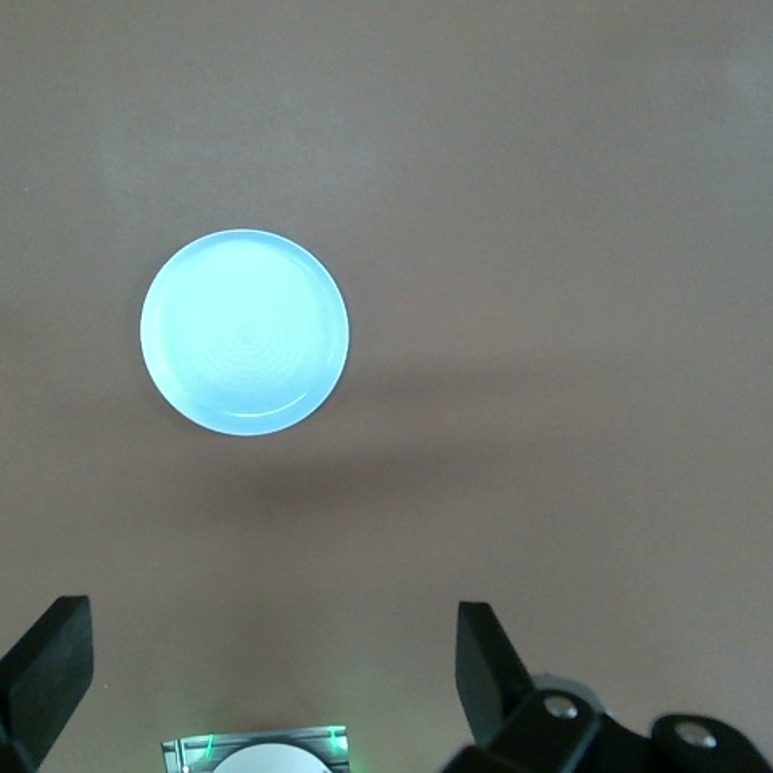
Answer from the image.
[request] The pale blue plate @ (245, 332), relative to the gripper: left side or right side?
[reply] Left.
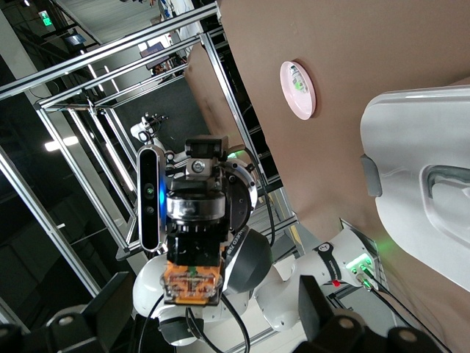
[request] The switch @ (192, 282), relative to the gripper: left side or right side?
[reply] Left.
